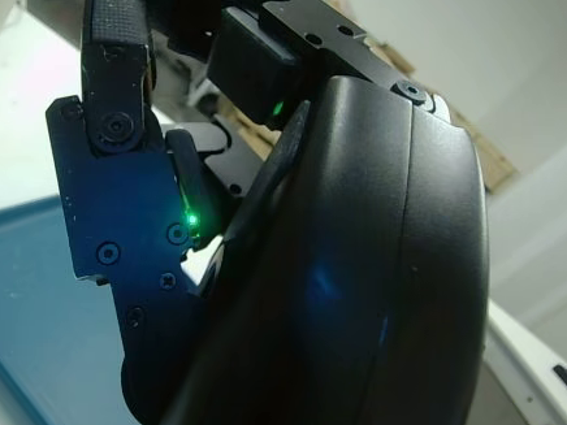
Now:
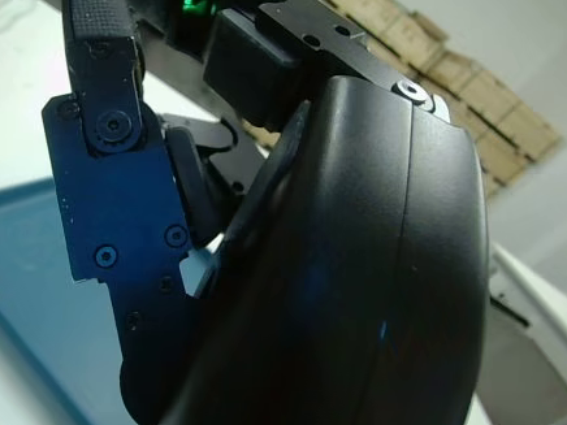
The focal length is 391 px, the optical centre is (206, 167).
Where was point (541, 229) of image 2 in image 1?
[495, 255]
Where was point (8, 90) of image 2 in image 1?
out of view
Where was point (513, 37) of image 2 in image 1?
[474, 72]
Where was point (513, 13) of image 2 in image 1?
[475, 50]
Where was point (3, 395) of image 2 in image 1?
out of view
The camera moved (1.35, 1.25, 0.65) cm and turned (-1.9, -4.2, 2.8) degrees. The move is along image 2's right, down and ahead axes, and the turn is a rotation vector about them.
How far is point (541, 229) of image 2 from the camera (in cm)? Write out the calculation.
Same point in image 1: (495, 255)
Lens distortion: small
Corrected for the turn = (495, 255) rotated by (1.9, 4.2, -2.8) degrees = (544, 231)
Shift in x = 544 − 541 = 3 px, too small to triangulate
Depth by eye ≈ 304.9 cm
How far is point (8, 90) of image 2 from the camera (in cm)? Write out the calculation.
Same point in image 1: out of view, so can't triangulate
Depth by eye ≈ 35.9 cm
